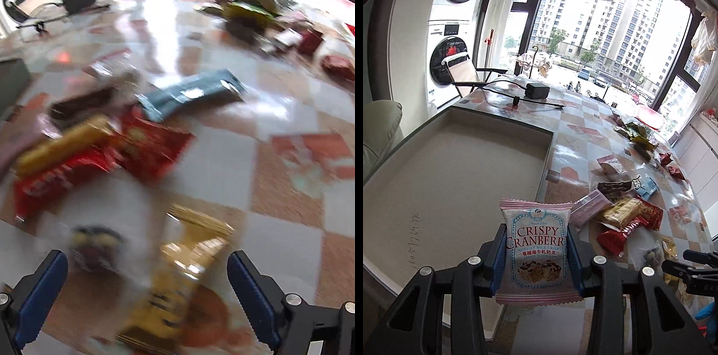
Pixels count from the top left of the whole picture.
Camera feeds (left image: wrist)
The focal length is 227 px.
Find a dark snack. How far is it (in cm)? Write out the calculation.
Pixel: (95, 247)
Edge pixels: (69, 248), (122, 249)
Size in the image = sqrt((122 - 69)^2 + (249 - 248)^2) = 53 px
Physical size ≈ 3.3 cm
Depth = focal length * physical size / size in the image = 227 * 3.3 / 53 = 14.1 cm
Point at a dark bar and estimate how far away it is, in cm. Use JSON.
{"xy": [82, 104], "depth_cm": 18.1}
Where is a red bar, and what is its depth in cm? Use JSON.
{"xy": [56, 182], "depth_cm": 15.3}
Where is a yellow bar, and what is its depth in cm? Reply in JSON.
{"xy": [64, 149], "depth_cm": 15.4}
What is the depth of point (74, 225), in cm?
15.6
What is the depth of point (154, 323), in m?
0.11
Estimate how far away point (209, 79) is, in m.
0.18
